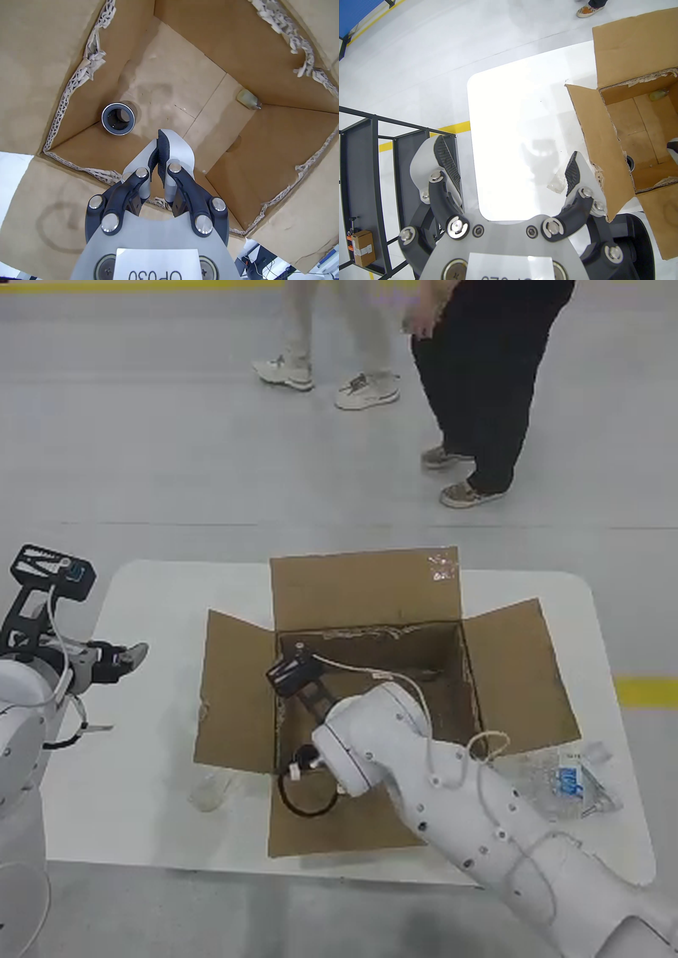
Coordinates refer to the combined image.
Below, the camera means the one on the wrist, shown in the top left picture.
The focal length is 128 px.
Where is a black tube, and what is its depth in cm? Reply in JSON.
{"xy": [118, 121], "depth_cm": 22.6}
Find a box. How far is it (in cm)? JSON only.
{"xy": [53, 53], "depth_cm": 8.7}
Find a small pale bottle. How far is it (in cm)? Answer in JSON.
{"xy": [247, 99], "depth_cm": 25.3}
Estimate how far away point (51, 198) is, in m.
0.12
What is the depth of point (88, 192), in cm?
12.5
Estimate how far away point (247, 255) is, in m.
1.65
